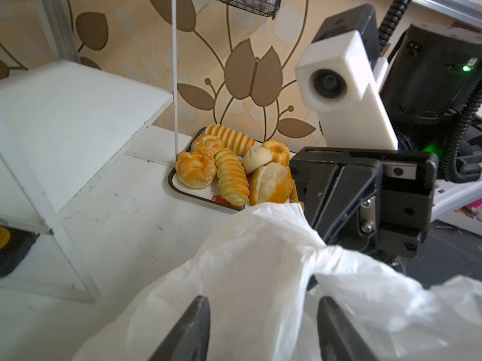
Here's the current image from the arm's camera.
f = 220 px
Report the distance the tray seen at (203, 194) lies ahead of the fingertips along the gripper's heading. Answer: 342 mm
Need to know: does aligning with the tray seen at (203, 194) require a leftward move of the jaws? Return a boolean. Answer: True
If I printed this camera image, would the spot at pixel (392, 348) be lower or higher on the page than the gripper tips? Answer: Lower
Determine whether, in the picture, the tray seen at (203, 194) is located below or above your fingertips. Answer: Above
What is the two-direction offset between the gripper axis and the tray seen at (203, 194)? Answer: 124 mm left and 134 mm down
